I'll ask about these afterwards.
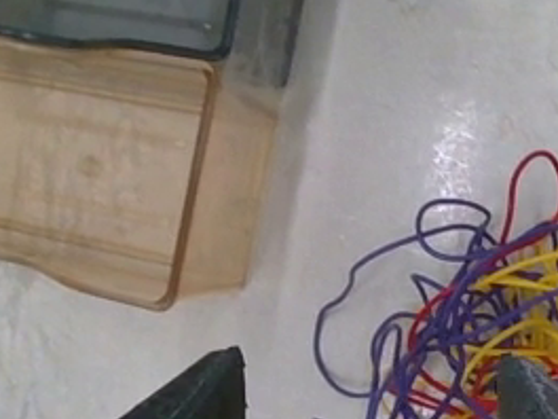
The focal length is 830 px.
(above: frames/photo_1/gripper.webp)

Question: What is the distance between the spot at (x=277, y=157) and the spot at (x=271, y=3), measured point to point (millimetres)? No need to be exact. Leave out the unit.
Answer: 61

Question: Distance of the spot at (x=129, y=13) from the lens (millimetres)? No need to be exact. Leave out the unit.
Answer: 353

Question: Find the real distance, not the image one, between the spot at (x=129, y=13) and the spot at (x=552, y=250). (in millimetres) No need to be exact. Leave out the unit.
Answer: 196

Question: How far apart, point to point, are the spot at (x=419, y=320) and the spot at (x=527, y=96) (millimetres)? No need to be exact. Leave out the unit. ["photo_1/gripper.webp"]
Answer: 94

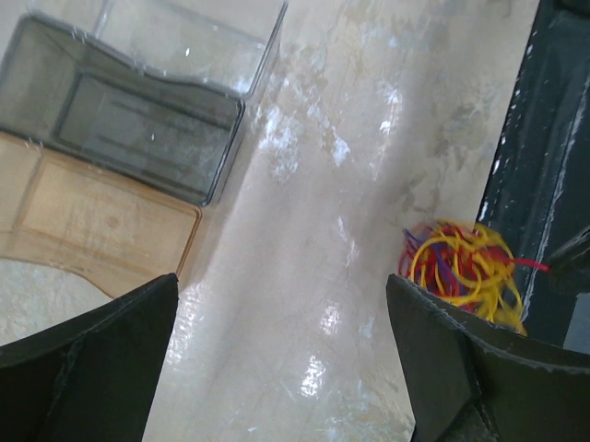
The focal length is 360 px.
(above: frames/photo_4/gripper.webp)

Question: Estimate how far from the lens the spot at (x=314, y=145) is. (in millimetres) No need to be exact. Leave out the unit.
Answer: 319

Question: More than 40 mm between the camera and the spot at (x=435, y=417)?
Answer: yes

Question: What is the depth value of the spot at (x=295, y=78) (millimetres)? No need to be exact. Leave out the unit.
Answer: 317

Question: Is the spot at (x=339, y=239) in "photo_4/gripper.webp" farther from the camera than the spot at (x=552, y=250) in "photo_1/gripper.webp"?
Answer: yes

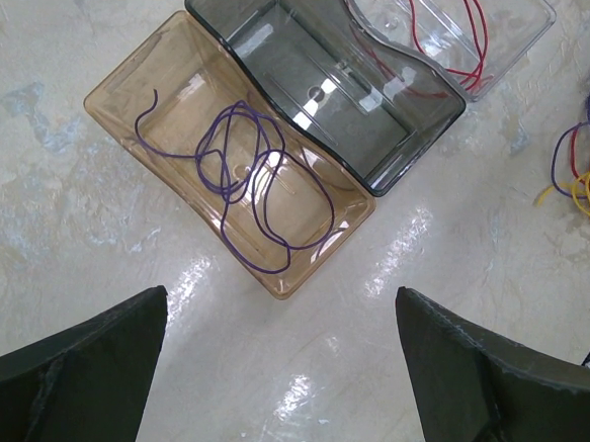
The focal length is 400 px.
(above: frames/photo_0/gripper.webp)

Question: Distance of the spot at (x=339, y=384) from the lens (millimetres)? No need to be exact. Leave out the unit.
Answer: 287

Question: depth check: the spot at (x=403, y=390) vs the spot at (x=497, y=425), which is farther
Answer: spot at (x=403, y=390)

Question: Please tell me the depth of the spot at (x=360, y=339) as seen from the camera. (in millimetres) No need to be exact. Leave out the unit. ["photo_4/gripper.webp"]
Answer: 322

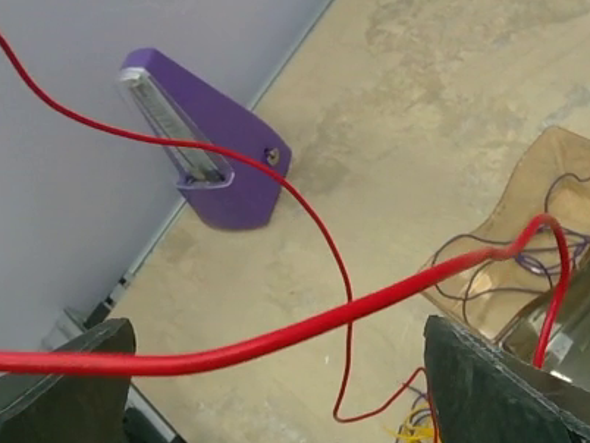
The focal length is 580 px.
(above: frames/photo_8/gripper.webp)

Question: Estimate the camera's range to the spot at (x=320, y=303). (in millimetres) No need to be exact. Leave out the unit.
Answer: 542

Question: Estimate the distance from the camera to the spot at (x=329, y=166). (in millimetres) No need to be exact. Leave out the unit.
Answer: 621

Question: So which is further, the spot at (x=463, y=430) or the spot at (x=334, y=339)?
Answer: spot at (x=334, y=339)

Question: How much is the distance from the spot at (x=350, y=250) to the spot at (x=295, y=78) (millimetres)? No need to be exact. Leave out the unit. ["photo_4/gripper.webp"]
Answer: 160

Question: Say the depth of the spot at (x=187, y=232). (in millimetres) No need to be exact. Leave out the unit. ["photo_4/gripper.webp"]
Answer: 309

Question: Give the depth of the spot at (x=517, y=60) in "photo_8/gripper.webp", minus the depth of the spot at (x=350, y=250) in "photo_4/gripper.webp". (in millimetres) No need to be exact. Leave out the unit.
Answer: 245

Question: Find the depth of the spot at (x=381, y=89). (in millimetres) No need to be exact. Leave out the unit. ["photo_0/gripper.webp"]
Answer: 297

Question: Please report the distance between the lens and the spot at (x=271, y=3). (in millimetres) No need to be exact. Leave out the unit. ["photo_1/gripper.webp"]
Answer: 295

